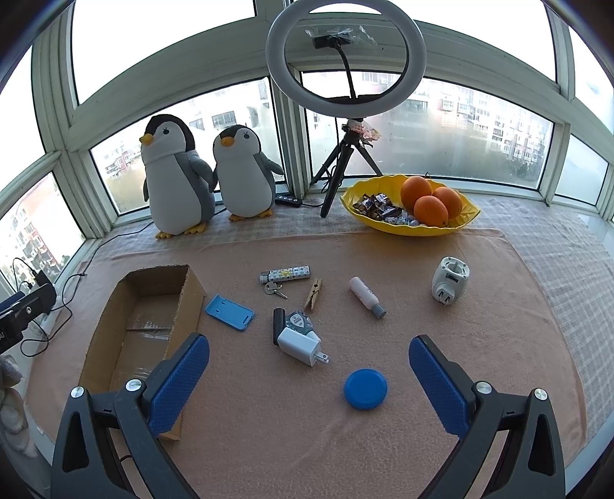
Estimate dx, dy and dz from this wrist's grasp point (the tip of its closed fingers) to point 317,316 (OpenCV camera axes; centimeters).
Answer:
(1.2, 3.3, 19.8)

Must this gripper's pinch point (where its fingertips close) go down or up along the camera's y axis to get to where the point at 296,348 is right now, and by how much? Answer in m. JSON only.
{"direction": "down", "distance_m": 0.058}

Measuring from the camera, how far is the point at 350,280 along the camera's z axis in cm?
34.6

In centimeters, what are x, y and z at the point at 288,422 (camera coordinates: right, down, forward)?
(-2.3, 17.7, 22.6)

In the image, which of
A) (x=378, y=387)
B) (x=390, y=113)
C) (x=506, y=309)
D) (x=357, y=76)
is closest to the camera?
(x=378, y=387)

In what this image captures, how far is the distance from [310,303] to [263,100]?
0.456 metres

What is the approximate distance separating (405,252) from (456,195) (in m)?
0.180

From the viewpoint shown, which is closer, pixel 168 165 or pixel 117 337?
pixel 117 337

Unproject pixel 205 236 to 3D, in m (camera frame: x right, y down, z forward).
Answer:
(-0.234, -0.068, 0.504)

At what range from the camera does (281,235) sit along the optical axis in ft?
1.550

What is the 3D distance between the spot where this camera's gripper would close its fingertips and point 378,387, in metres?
0.163

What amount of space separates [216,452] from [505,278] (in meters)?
0.522

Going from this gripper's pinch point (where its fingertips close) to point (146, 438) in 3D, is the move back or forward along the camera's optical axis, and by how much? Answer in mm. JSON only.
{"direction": "back", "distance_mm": 89}

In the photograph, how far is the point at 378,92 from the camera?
1.382 feet

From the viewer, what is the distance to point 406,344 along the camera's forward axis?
0.279 meters

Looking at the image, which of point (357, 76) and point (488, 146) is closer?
point (357, 76)

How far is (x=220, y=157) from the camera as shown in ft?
1.432

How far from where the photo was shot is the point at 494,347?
245 mm

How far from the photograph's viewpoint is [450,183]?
0.551 metres

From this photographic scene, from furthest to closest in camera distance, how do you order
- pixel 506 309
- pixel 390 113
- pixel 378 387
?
pixel 390 113 → pixel 506 309 → pixel 378 387

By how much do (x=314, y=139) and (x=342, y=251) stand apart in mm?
297

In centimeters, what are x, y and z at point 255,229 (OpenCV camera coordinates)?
(-11.3, -7.9, 49.9)

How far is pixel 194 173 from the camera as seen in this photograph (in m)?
0.465

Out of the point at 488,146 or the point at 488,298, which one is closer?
the point at 488,298

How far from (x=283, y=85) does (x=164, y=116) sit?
29.2cm

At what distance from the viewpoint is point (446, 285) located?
295mm

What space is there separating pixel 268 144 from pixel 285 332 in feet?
1.486
